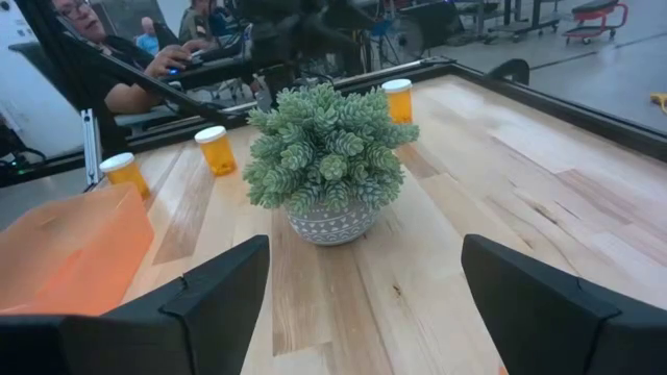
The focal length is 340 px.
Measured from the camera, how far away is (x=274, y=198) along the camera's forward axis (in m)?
0.28

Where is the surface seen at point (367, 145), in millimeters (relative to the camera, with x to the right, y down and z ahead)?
(27, -36, 277)

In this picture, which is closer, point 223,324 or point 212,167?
point 223,324

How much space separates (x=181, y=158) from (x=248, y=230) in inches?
12.61

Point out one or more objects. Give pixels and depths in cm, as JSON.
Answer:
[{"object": "plant", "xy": [328, 156], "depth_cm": 26.3}, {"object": "seated person", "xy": [127, 99], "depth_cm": 66.7}]

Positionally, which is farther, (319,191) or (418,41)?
(418,41)

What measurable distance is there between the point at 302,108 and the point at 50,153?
0.76 m

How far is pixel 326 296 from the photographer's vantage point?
27.7 centimetres

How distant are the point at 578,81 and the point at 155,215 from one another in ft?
12.29

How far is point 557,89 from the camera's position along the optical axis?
9.948 feet

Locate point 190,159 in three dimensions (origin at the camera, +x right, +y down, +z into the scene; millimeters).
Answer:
(-261, -53, 607)

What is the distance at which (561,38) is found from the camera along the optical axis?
3864 mm

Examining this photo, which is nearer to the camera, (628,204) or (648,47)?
(628,204)

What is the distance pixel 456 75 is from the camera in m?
0.71

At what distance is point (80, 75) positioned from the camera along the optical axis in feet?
2.02

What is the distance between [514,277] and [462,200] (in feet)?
0.94

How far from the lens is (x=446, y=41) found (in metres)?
4.38

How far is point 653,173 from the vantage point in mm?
324
